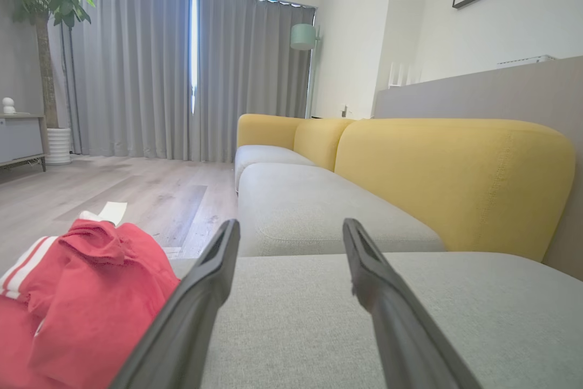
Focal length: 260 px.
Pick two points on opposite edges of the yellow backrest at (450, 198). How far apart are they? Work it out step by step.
Real size ≈ 40.3 cm
Endpoints: (445, 245), (460, 119)
Apparent size = √((460 − 445)² + (245 − 119)²) = 127 px
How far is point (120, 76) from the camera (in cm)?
311.6
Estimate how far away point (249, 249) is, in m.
0.678
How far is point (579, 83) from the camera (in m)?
0.710
